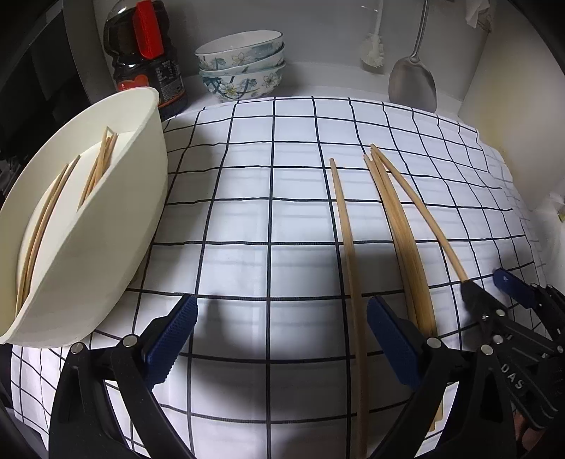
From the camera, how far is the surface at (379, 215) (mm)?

Around 164 mm.

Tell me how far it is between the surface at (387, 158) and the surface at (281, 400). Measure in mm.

Around 236 mm.

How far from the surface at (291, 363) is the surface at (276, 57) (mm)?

Around 306 mm.

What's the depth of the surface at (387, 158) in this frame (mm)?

Around 204 mm.

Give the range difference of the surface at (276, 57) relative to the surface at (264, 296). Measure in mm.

Around 67 mm.

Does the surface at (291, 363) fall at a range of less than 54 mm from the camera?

No.

